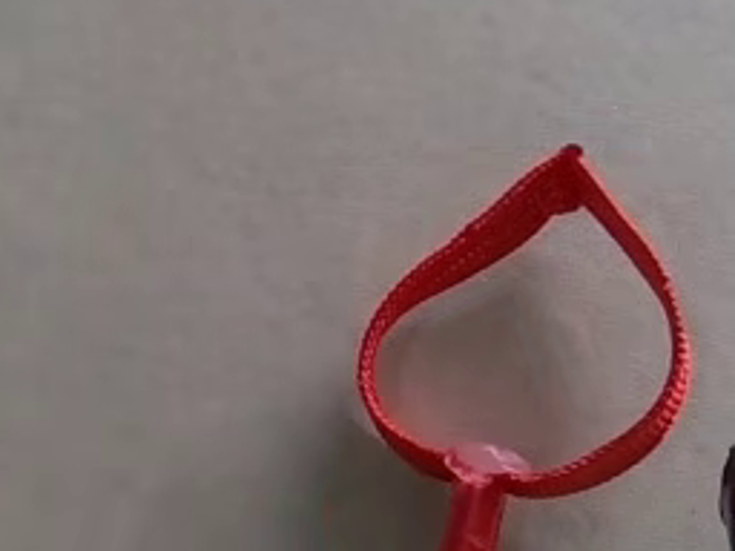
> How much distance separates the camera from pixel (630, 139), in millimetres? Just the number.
175
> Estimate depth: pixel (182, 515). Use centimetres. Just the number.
15.1
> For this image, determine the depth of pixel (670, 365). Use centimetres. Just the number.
15.7
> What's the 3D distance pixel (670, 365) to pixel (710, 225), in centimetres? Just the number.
2.3
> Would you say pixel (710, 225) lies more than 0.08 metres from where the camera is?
yes
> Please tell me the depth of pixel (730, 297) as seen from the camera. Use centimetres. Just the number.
16.4
